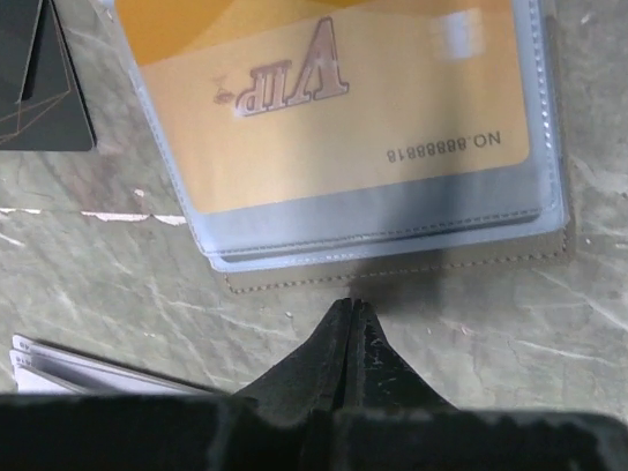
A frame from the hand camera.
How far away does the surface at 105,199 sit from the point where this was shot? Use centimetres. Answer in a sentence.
The camera sees the surface at 105,199 at a depth of 16.5 cm.
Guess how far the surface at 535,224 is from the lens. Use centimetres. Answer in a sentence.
Measured from the camera, the surface at 535,224 is 10.8 cm away.
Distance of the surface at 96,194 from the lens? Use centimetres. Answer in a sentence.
Seen from the camera, the surface at 96,194 lies at a depth of 16.6 cm.
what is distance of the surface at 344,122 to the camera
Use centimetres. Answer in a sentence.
Along the camera's viewing axis, the surface at 344,122 is 11.2 cm out.
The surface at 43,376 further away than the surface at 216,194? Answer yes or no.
yes
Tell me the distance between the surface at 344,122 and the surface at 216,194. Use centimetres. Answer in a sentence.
A straight line from the surface at 344,122 to the surface at 216,194 would be 4.0 cm long.
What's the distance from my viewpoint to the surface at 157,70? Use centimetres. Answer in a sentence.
Relative to the camera, the surface at 157,70 sits at a depth of 12.3 cm.
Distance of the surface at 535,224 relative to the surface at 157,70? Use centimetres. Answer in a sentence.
The surface at 535,224 lies at a distance from the surface at 157,70 of about 9.5 cm.
